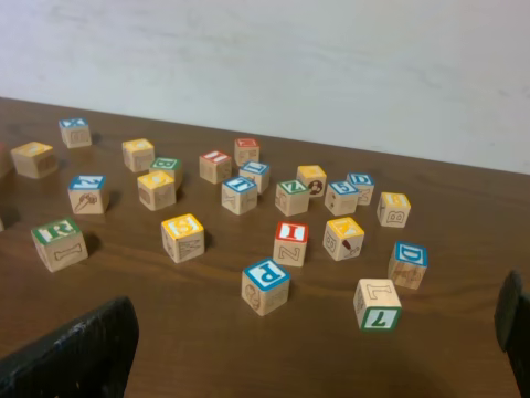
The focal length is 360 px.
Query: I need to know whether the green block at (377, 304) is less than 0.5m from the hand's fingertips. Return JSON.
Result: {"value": true}
